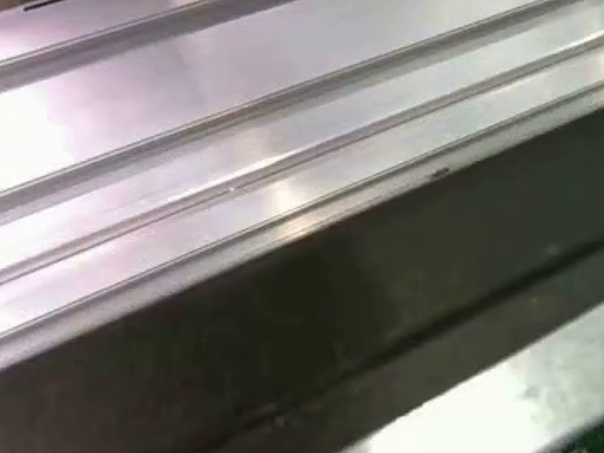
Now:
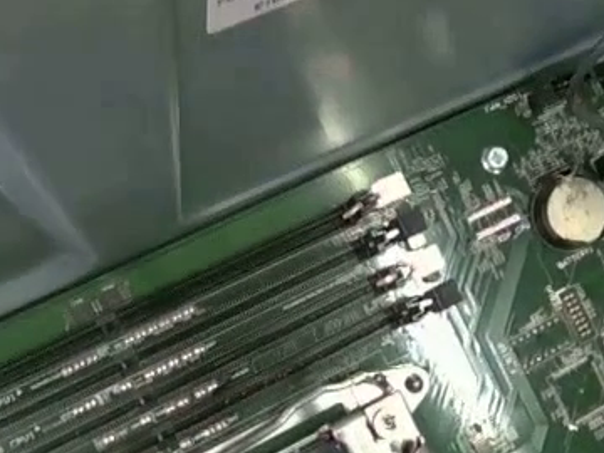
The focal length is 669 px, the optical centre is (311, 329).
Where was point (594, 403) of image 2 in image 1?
out of view
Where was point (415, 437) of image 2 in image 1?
out of view
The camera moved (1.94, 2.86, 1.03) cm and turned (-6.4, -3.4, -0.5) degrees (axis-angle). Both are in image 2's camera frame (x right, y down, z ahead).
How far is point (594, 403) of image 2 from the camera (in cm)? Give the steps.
Match in image 1: out of view, so can't triangulate
Depth ≈ 19.6 cm
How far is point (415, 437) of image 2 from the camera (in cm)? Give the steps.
Match in image 1: out of view, so can't triangulate
Depth ≈ 17.9 cm
